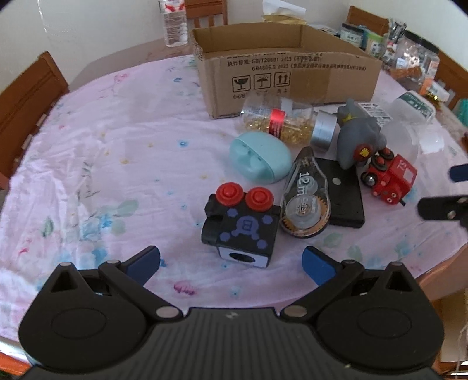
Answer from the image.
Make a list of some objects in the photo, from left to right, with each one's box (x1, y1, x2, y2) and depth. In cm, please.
1. clear water bottle: [159, 0, 187, 47]; 40.9 cm
2. cardboard box: [191, 23, 381, 118]; 20.0 cm
3. black toy train: [201, 183, 281, 268]; 13.4 cm
4. light blue oval case: [230, 131, 292, 184]; 17.6 cm
5. clear plastic jar: [241, 91, 337, 150]; 18.6 cm
6. correction tape: [281, 146, 331, 238]; 15.2 cm
7. gray plush toy: [337, 99, 386, 170]; 16.1 cm
8. red toy train: [361, 148, 417, 205]; 15.6 cm

